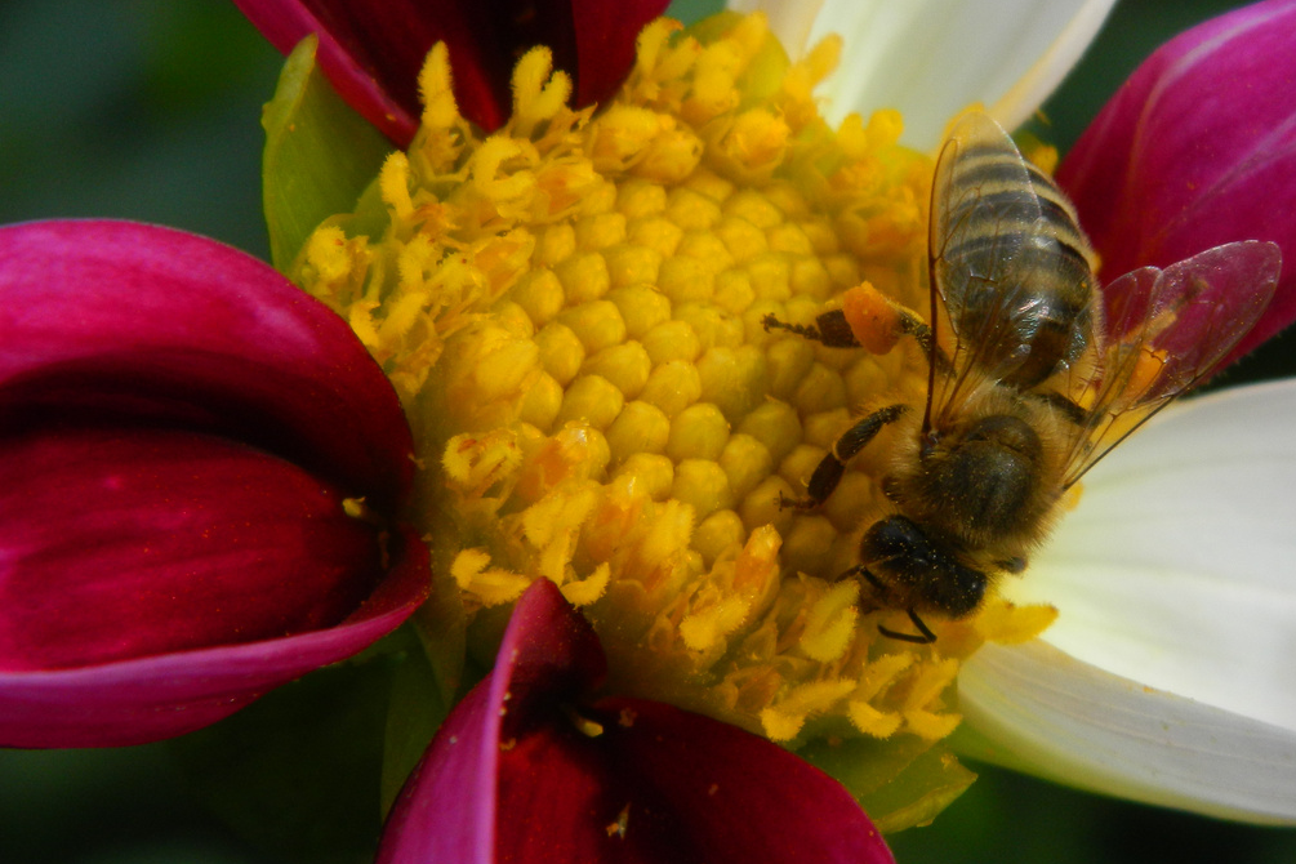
In this picture, how far from the camera is the honey bee at column 1016, row 375?
A. 1.7 in
B. 3.2 in
C. 6.0 in
Answer:
B. 3.2 in
